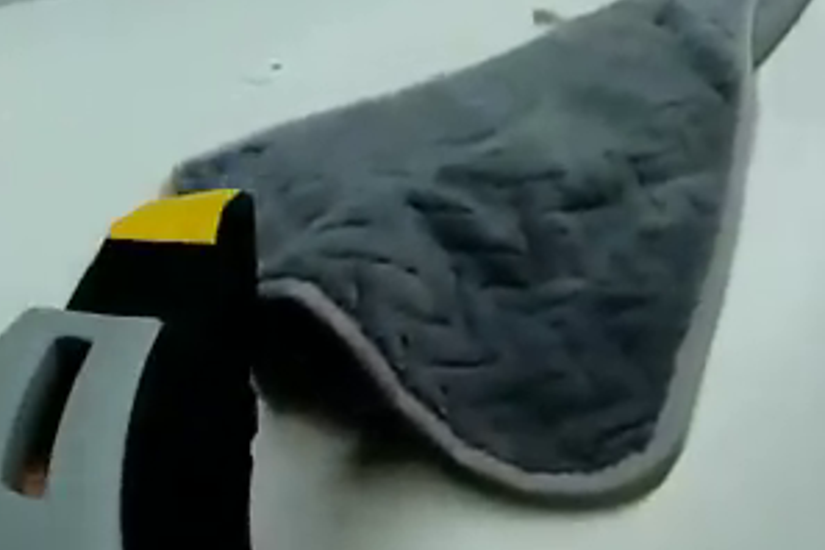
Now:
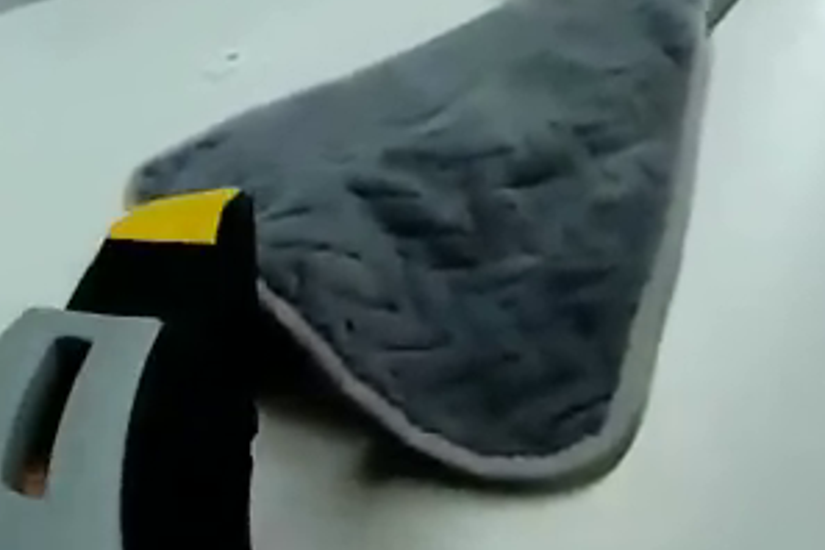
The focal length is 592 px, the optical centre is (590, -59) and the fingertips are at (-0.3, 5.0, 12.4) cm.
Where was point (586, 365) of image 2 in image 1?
[632, 386]
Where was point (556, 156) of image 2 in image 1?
[608, 183]
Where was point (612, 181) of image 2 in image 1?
[658, 210]
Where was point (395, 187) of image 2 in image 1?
[449, 203]
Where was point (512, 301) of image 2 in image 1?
[560, 321]
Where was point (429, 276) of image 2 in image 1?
[478, 293]
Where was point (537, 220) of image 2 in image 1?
[586, 244]
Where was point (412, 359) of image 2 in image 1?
[460, 375]
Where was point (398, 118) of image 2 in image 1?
[453, 137]
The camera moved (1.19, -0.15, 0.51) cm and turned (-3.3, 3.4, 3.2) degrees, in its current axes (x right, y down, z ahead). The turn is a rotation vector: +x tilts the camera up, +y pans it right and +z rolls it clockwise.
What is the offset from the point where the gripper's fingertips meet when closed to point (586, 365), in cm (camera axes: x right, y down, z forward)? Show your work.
Same point in image 1: (632, 386)
Lens distortion: too large to triangulate
Depth ≈ 13.1 cm
Right of the camera ≈ -0.1 cm
Down from the camera ≈ 11.6 cm
Offset = (right, down, depth) − fingertips = (-0.1, 11.6, 13.1) − (-0.3, 5.0, 12.4) = (0.2, 6.6, 0.7) cm
Is that point where the fingertips would close? no
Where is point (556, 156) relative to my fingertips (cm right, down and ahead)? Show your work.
Same point in image 1: (608, 183)
Lens distortion: too large to triangulate
Depth ≈ 24.3 cm
Right of the camera ≈ -1.4 cm
Down from the camera ≈ 9.3 cm
Offset = (right, down, depth) − fingertips = (-1.4, 9.3, 24.3) − (-0.3, 5.0, 12.4) = (-1.1, 4.3, 11.9) cm
Is that point where the fingertips would close? no
